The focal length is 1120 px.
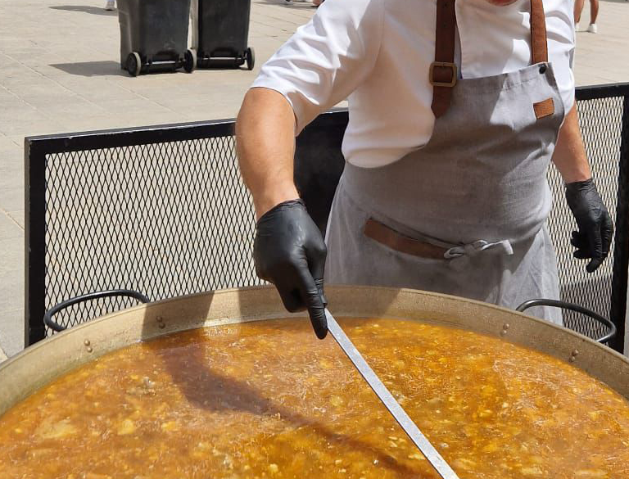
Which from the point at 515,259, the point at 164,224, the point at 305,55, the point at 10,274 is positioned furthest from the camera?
the point at 10,274

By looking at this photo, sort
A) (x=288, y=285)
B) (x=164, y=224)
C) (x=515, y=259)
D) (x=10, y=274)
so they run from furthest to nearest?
1. (x=10, y=274)
2. (x=164, y=224)
3. (x=515, y=259)
4. (x=288, y=285)

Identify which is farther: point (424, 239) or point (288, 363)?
point (424, 239)

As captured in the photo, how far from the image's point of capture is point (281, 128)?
2.20 m

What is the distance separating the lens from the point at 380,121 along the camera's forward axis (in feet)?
8.32

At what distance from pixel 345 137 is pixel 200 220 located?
0.84 metres

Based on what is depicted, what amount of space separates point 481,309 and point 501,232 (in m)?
0.41

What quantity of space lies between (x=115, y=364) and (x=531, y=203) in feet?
3.60

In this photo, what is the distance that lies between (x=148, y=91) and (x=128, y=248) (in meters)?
6.93

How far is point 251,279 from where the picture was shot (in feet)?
12.7

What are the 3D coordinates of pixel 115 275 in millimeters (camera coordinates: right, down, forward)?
(-573, 104, 3269)

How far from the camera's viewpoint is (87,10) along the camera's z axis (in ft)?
51.0

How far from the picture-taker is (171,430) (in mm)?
1939

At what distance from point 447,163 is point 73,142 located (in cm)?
89

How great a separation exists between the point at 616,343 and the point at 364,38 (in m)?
1.88

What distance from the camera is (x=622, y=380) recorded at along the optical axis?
2.05 metres

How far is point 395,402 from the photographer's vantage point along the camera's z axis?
1865mm

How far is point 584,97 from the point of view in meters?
3.59

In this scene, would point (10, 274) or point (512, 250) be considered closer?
point (512, 250)

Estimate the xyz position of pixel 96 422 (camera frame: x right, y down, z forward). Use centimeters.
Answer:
(-38, 32, 196)

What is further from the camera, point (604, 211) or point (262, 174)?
point (604, 211)

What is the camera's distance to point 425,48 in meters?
2.43

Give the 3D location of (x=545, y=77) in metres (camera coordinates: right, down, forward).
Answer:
(0.53, -0.37, 2.55)
